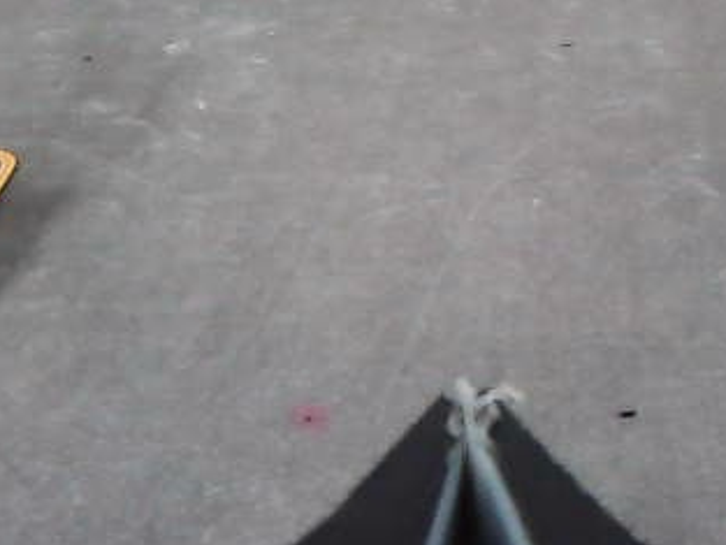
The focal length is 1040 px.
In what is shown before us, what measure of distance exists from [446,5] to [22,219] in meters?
0.240

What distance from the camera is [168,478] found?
286 mm

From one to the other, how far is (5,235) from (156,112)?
3.68 inches

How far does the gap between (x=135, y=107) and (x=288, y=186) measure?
0.322 feet

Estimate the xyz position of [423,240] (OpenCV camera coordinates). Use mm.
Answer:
(21, -11, 362)

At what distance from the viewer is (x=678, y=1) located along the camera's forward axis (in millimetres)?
508

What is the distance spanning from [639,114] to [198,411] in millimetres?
223

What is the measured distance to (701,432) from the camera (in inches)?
11.03

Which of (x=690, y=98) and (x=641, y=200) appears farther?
(x=690, y=98)

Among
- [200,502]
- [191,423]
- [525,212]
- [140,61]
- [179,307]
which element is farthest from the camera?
[140,61]

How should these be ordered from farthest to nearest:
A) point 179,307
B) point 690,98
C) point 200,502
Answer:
point 690,98
point 179,307
point 200,502

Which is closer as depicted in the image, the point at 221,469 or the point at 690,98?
the point at 221,469

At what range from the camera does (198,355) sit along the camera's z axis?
0.324 m

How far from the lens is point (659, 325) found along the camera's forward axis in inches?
12.43

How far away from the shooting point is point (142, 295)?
349mm

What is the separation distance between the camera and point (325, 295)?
34.2cm

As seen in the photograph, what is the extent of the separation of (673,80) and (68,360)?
274 millimetres

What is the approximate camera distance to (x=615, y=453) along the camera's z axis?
0.277 m

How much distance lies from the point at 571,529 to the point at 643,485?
18.5 cm

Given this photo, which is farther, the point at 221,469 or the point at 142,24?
the point at 142,24

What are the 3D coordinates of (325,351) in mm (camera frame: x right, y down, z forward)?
(-11, 24, 321)

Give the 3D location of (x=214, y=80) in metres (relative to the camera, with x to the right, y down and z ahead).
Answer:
(-0.066, -0.086, 0.472)

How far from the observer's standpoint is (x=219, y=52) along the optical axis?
0.494 meters
